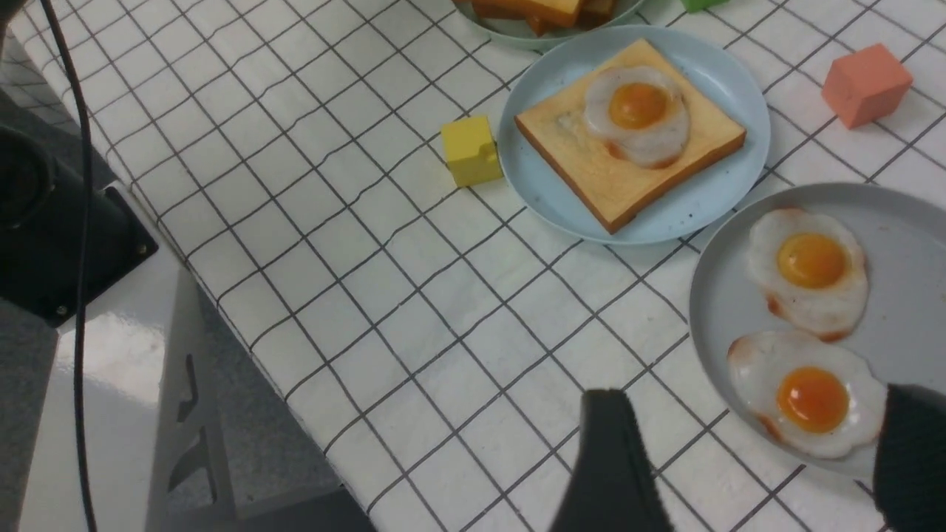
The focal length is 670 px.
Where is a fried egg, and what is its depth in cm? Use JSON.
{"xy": [635, 109], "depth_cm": 46.8}
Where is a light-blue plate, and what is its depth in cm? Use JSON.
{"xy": [701, 200], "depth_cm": 46.0}
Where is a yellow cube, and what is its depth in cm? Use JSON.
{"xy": [468, 137], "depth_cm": 47.6}
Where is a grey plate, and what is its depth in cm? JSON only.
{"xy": [895, 222], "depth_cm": 42.7}
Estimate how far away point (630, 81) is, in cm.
48.4
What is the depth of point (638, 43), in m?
0.506
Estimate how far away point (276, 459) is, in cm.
118.7
